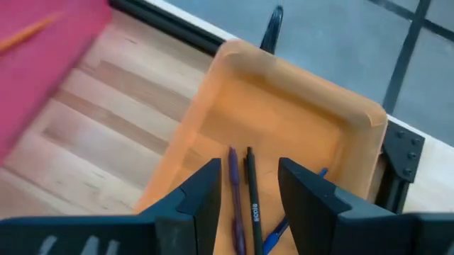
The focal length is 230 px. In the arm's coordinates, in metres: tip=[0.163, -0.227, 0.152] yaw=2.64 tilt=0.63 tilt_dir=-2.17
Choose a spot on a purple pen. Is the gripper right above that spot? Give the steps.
Purple pen: at (235, 191)
Where the gripper would land: (229, 182)
Error right in the picture ≈ 0.007 m
Error up in the picture ≈ -0.010 m
Picture right, in the arm's axes = (cos(yaw), sin(yaw)) = (cos(2.64), sin(2.64)) = (-0.877, 0.481)
Picture up, in the arm's axes = (-sin(yaw), cos(yaw)) = (-0.481, -0.877)
Move = error right × picture right + error up × picture up = 0.007 × (-0.877, 0.481) + (-0.010) × (-0.481, -0.877) = (-0.001, 0.012) m
Goal = tip + move = (0.163, -0.227) + (-0.001, 0.012) = (0.162, -0.215) m
Distance to move = √((-0.001)² + 0.012²) = 0.012 m
Lined up (within 0.02 m)? 0.012 < 0.02, so yes
